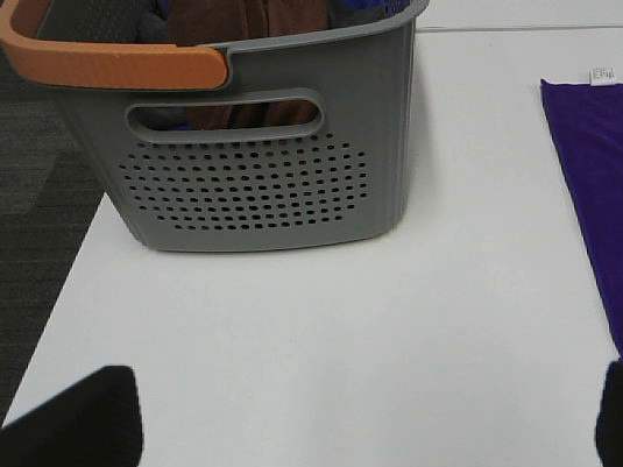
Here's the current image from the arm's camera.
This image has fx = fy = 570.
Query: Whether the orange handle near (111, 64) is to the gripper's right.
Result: no
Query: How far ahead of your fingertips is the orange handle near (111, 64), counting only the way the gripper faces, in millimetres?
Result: I'd say 226 millimetres.
